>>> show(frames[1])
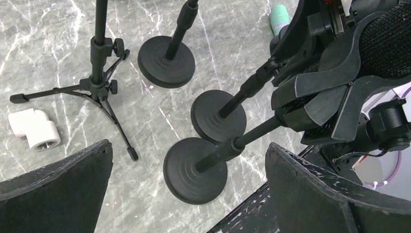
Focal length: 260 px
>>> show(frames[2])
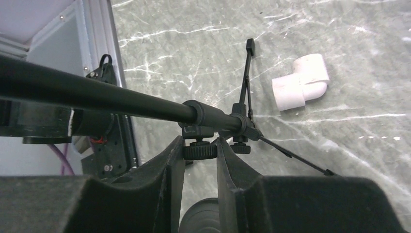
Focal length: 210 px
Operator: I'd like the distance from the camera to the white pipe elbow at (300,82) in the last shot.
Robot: Close to 21.8 cm.
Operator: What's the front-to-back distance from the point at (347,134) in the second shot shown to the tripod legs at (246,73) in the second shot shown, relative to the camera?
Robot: The tripod legs at (246,73) in the second shot shown is farther by 4.3 cm.
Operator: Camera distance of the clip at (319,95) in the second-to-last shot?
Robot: 15.8 cm, roughly.
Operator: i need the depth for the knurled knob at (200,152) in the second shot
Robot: About 12.5 cm from the camera.
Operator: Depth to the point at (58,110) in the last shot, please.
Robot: I'd estimate 25.9 cm.
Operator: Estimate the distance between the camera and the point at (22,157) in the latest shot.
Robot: I'd say 47.8 cm.
